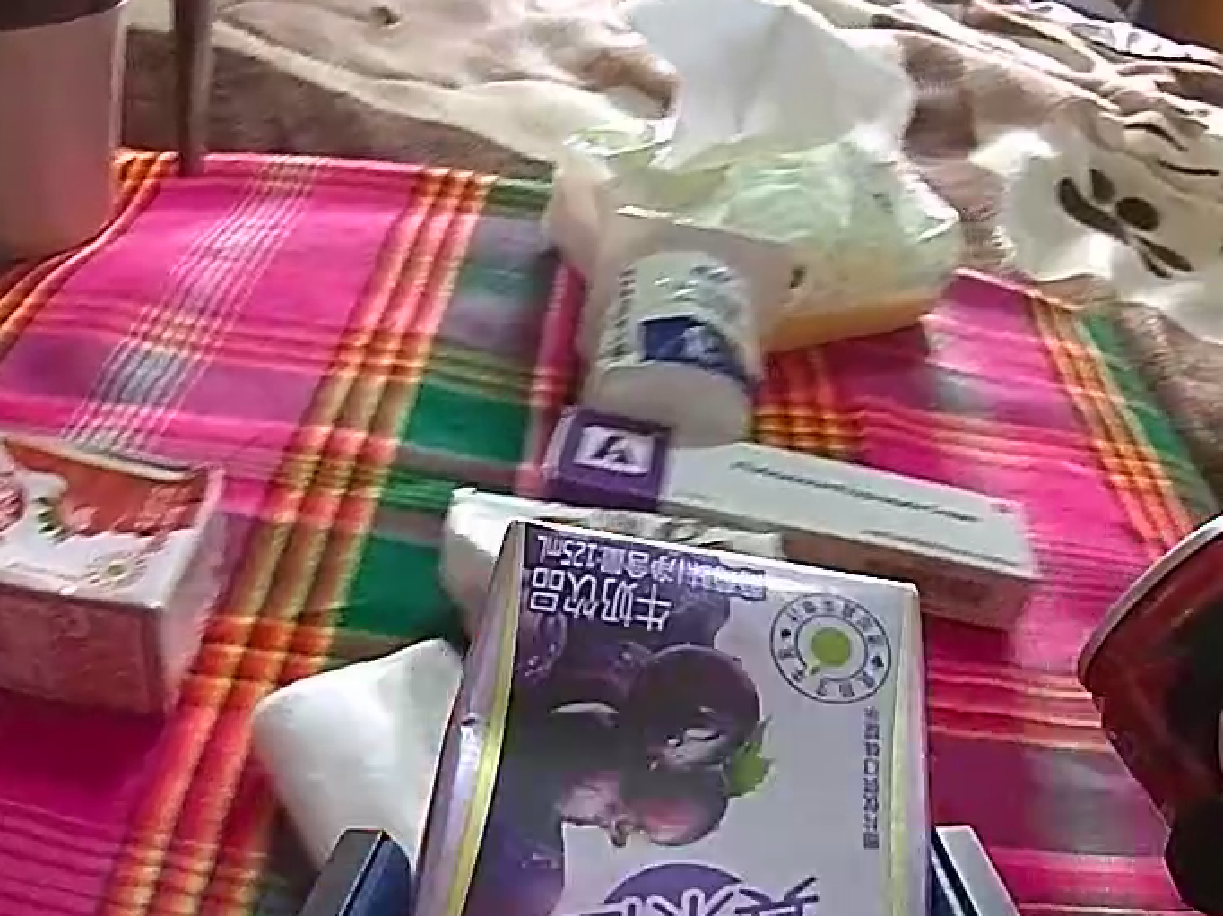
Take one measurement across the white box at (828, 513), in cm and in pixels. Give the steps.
Actual size ≈ 13.6 cm
Endpoints: (555, 432), (1036, 576)
Apparent size = √((1036 − 555)² + (576 − 432)²) = 502 px
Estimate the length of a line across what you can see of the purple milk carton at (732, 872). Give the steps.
Actual size ≈ 5.0 cm
Endpoints: (423, 841), (924, 892)
Apparent size = √((924 − 423)² + (892 − 841)²) = 504 px
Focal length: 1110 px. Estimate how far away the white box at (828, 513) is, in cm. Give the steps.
Distance from the camera = focal length × actual size ÷ apparent size = 1110 × 13.6 ÷ 502 = 30.1 cm
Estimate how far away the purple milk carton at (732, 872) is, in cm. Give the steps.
Distance from the camera = focal length × actual size ÷ apparent size = 1110 × 5.0 ÷ 504 = 11.0 cm
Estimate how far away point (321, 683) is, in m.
0.222
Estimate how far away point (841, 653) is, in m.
0.123
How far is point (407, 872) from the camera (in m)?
0.113
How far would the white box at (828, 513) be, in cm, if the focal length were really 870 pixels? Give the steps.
Distance from the camera = focal length × actual size ÷ apparent size = 870 × 13.6 ÷ 502 = 23.6 cm
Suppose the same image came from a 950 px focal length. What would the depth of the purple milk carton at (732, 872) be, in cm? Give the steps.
Distance from the camera = focal length × actual size ÷ apparent size = 950 × 5.0 ÷ 504 = 9.4 cm
